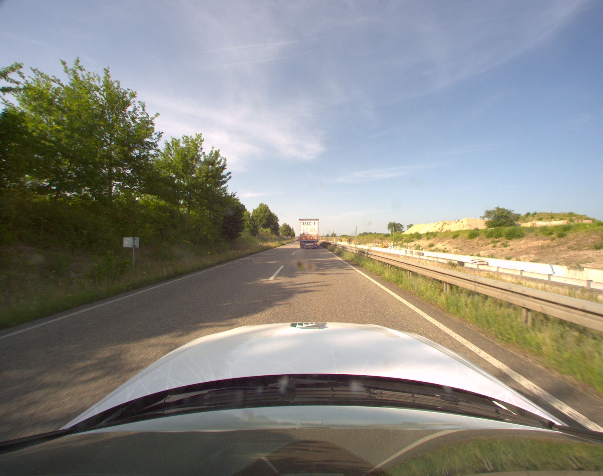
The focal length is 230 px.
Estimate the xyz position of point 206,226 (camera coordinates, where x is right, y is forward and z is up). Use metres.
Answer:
(-10.36, 23.67, 1.01)

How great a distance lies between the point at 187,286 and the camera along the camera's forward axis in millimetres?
7392

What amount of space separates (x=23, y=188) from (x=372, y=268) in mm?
13546

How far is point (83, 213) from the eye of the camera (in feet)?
35.8

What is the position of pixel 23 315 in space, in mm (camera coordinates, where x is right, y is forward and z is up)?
(-5612, 4480, -1547)

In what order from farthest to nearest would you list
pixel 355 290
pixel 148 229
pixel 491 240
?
pixel 491 240, pixel 148 229, pixel 355 290

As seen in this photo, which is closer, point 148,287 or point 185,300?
point 185,300

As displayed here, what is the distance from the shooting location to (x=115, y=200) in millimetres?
12092

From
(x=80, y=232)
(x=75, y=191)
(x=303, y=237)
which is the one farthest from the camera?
(x=303, y=237)

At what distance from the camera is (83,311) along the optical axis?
503 cm

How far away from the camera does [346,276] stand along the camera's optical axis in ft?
28.7

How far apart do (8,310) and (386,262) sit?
1056cm

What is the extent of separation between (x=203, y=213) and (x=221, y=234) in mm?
3851

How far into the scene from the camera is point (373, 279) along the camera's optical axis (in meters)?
8.06

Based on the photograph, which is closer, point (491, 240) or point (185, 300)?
point (185, 300)

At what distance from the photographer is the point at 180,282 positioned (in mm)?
8105

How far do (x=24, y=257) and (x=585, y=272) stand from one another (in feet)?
145

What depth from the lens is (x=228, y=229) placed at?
2733 centimetres

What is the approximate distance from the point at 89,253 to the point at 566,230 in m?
67.1

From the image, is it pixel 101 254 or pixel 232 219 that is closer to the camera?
pixel 101 254

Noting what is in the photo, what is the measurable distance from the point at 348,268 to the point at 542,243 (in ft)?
175

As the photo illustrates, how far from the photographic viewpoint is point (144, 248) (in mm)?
13620

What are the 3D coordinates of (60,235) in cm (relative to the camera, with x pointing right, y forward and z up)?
(-1053, 969, 5)
